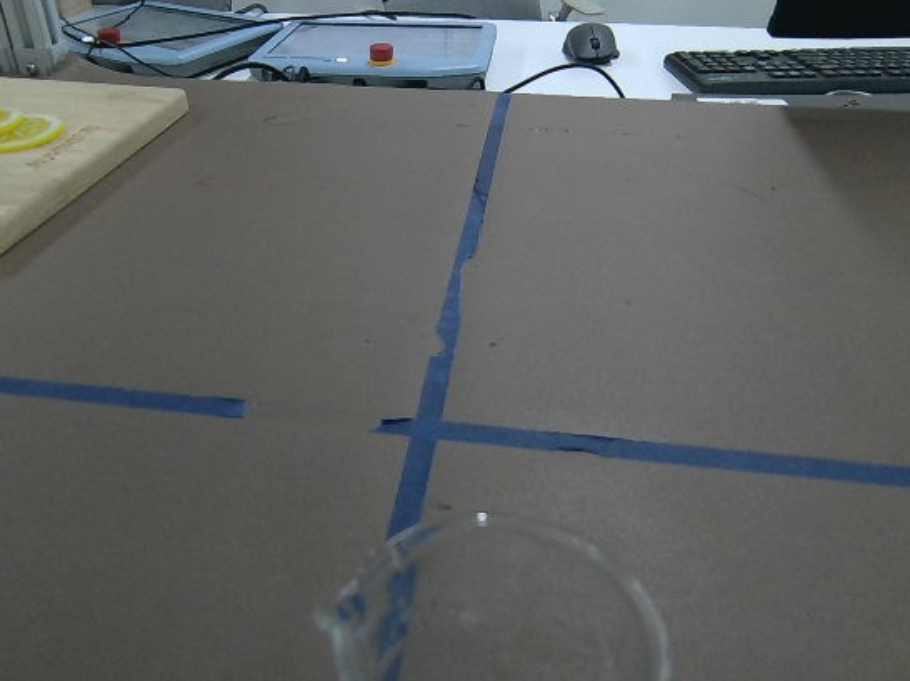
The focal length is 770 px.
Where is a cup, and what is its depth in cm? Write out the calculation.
Position in the image: (480, 618)
Edge pixels: (315, 617), (659, 617)
Span in pixels = 659 − 315 = 344 px
Real span ≈ 9.9 cm
Depth = focal length × real span ÷ span in pixels = 770 × 9.9 ÷ 344 = 22.2 cm
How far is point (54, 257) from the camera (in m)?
0.401
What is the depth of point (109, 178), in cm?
47.9
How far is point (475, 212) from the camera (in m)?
0.443
